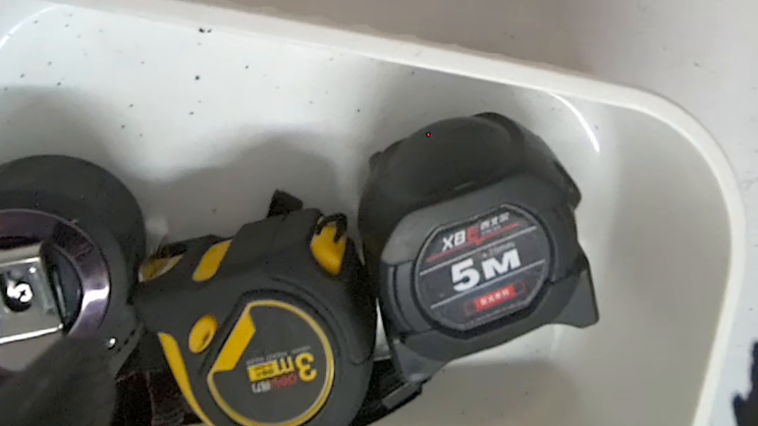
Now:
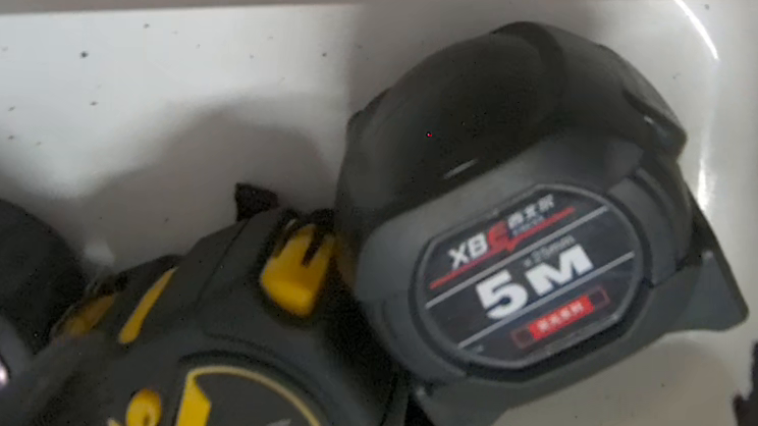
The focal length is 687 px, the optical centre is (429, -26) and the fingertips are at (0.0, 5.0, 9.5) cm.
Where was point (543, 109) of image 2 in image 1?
[510, 160]
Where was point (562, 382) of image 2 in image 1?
[487, 344]
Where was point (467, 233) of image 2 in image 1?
[455, 228]
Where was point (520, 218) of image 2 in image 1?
[487, 224]
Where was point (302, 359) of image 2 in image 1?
[330, 302]
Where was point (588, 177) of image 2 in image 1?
[531, 205]
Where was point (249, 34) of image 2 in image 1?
[313, 86]
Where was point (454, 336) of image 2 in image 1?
[430, 300]
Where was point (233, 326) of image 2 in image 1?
[289, 273]
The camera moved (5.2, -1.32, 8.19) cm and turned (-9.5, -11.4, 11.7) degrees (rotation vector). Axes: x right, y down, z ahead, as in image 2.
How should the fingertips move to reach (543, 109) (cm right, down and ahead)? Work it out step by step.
Match in image 1: (510, 160)
Lens distortion: small
Corrected for the turn = (510, 160) rotated by (9.5, 11.4, -11.7) degrees = (675, 14)
Disparity in x = 675 - 543 = 132 px
Pixels from centre = 675 - 429 = 246 px
Depth = (focal length · move right - pixels from centre · move ahead) / disparity = (687 · 5.2 - 246 · 8.19) / 132 = (3572.4 - 2014.74) / 132 = 1557.66 / 132 = 11.8 cm
Right of the camera = (x - centre x) · depth / focal length = (543 - 429) · 11.8 / 687 = 2.0 cm
Down from the camera = (y - centre y) · depth / focal length = (109 - (-26)) · 11.8 / 687 = 2.3 cm
From the fingertips = (right, down, depth) - fingertips = (2.0, 2.3, 11.8) - (0.0, 5.0, 9.5) = (2.0, -2.7, 2.3) cm
If I closed now, would that point be between the fingertips? no
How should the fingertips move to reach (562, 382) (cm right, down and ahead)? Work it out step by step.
Match in image 1: (487, 344)
Lens distortion: small
Corrected for the turn = (487, 344) rotated by (9.5, 11.4, -11.7) degrees = (681, 189)
Disparity in y = 189 - 382 = -193 px
Pixels from centre = 189 - (-26) = 215 px
Depth = (focal length · move down - pixels from centre · move ahead) / disparity = (687 · (-1.32) - 215 · 8.19) / (-193) = (-906.84 - 1760.85) / (-193) = -2667.69 / (-193) = 13.8 cm
Right of the camera ≈ 2.7 cm
Down from the camera ≈ 7.7 cm
From the fingertips = (right, down, depth) - fingertips = (2.7, 7.7, 13.8) - (0.0, 5.0, 9.5) = (2.7, 2.7, 4.3) cm
If I closed now, would that point be between the fingertips? no
